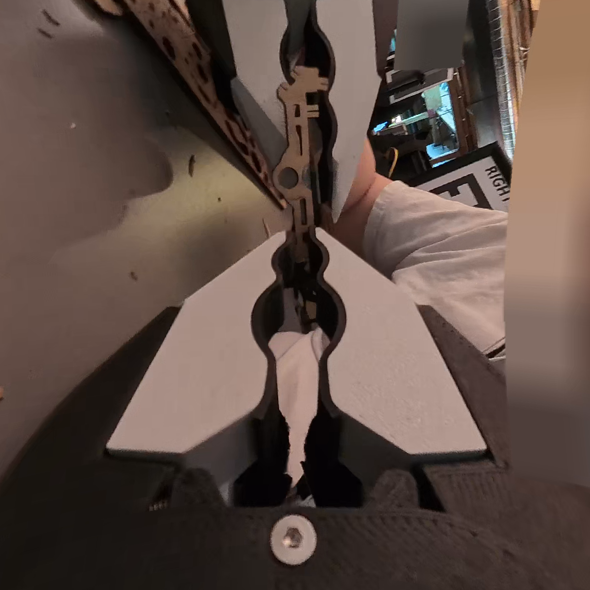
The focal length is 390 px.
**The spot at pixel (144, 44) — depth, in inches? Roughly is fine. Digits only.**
7

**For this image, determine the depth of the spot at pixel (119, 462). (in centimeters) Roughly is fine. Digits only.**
7

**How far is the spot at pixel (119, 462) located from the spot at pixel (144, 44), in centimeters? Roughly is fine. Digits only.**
17

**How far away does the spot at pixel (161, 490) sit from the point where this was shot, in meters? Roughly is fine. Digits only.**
0.06

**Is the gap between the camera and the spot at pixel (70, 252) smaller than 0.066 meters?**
no

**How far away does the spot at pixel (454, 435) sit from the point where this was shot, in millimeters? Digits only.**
68

